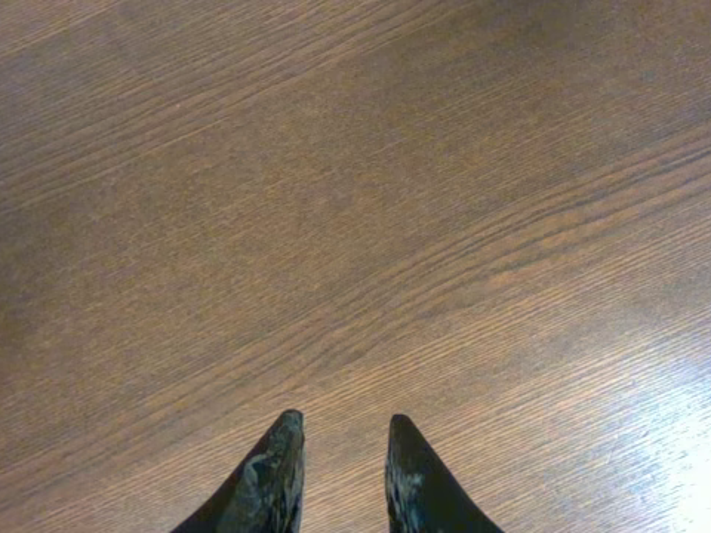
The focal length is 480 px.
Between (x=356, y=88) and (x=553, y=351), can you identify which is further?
(x=356, y=88)

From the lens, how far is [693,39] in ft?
0.96

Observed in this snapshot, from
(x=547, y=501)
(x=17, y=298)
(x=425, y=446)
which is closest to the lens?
(x=425, y=446)

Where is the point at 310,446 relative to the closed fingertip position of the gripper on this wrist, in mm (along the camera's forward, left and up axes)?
(183, 25, -70)

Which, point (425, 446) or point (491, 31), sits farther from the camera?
point (491, 31)

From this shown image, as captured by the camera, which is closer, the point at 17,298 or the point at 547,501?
the point at 547,501

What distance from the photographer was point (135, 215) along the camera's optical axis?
0.30 m

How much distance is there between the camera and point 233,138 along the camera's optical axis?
0.30 m

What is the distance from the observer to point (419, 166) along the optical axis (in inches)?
11.51

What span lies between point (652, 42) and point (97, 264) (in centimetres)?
36.9

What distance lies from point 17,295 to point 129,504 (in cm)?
14.5

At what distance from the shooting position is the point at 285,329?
0.938 feet

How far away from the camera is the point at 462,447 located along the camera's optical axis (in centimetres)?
27.4

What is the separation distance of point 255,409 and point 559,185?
224mm

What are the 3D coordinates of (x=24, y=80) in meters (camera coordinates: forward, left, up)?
(0.312, 0.217, 0.122)

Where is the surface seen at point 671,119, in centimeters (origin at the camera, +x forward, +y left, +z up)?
(28.8, -19.1, 8.9)

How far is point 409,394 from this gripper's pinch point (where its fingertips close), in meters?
0.19

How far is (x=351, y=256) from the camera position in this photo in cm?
28.9

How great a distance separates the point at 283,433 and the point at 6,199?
313 millimetres

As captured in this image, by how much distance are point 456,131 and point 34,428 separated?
313 millimetres

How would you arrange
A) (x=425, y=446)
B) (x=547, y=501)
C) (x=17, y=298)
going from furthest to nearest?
(x=17, y=298) > (x=547, y=501) > (x=425, y=446)

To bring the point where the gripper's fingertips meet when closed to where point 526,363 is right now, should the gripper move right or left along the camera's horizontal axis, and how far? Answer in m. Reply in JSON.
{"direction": "right", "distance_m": 0.100}

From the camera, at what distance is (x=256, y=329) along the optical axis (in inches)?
11.29

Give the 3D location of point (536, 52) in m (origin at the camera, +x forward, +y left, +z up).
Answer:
(0.297, -0.112, 0.133)

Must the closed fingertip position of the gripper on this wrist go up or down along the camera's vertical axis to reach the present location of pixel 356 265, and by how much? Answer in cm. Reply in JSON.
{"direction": "up", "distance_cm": 3.4}

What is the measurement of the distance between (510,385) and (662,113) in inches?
7.43

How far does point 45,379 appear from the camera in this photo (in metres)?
0.29
